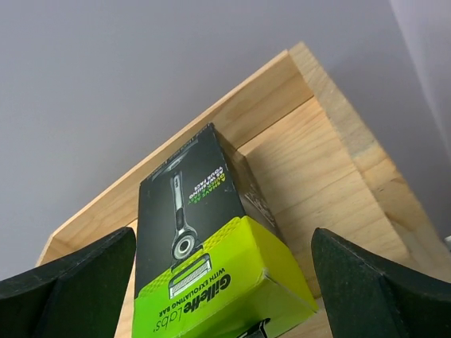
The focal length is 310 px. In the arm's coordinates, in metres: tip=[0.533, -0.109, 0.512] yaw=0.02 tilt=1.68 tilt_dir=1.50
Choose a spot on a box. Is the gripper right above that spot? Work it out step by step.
Box: pixel (220, 284)
Spot straight below the gripper: (250, 255)
Offset right in the picture ≈ -0.020 m
Offset up in the picture ≈ -0.010 m
Picture right, in the arm's axes = (cos(yaw), sin(yaw)) = (cos(0.02), sin(0.02)) = (1.000, 0.020)
Picture up, in the arm's axes = (-sin(yaw), cos(yaw)) = (-0.020, 1.000)
Move = offset right × picture right + offset up × picture up = -0.020 × (1.000, 0.020) + (-0.010) × (-0.020, 1.000) = (-0.020, -0.010) m
New position = tip + move = (0.533, -0.109) + (-0.020, -0.010) = (0.513, -0.119) m
Length of the move = √((-0.020)² + (-0.010)²) = 0.022 m
Lined up (within 0.02 m)? 0.022 ≥ 0.02, so no
